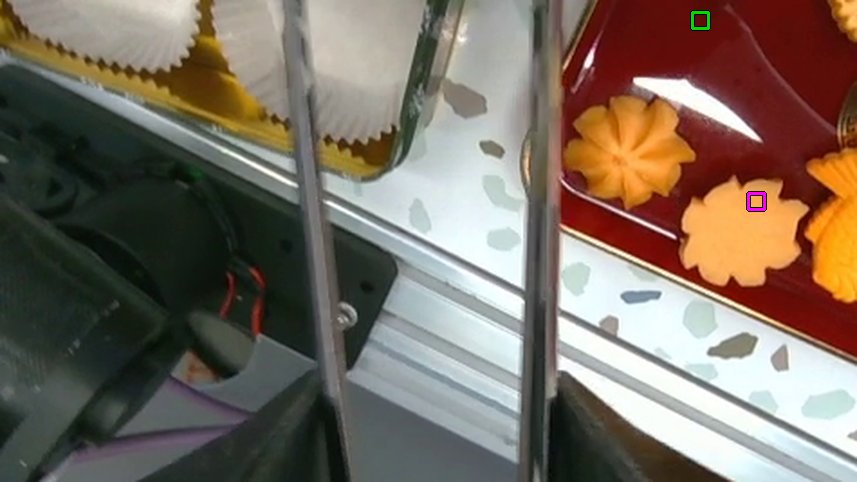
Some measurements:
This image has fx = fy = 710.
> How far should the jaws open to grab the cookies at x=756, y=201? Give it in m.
0.039 m
